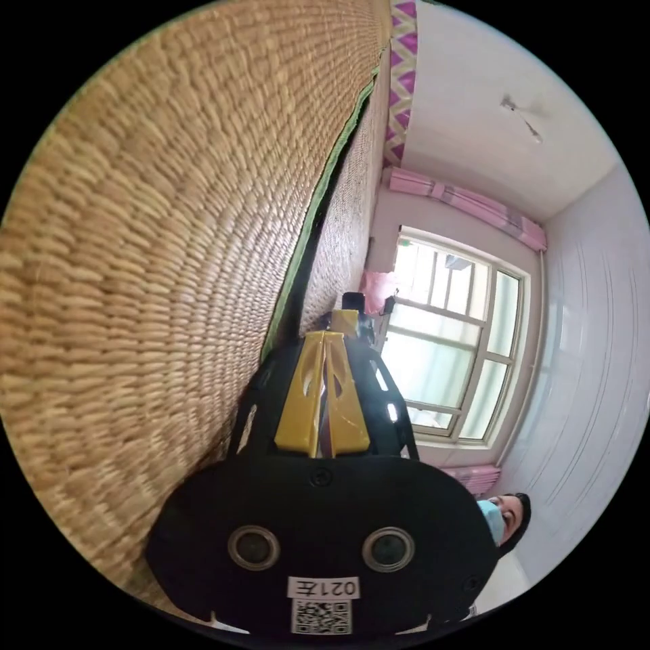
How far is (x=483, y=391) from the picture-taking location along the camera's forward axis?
1.74 metres

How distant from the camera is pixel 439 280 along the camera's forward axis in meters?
1.86

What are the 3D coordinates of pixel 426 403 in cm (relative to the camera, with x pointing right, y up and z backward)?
(108.4, -82.3, -186.5)

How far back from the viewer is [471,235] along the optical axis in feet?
5.19

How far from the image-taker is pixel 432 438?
5.785ft

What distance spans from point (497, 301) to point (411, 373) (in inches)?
54.32

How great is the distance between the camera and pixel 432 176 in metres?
1.52

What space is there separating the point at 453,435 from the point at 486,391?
655 millimetres

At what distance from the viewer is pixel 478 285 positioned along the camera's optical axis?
177.5cm

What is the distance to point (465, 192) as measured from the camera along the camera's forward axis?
138.4 centimetres

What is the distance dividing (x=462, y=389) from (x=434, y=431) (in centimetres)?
58.2

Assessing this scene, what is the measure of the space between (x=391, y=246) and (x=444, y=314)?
904 mm

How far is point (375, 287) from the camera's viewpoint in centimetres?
137.2

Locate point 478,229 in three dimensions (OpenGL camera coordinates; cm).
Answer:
(166.2, 112.2, -155.3)

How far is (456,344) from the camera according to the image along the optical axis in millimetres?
1823

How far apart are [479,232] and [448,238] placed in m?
0.45

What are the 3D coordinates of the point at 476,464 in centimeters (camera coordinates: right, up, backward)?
(177.9, -162.3, -152.8)

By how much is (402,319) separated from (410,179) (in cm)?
148.1
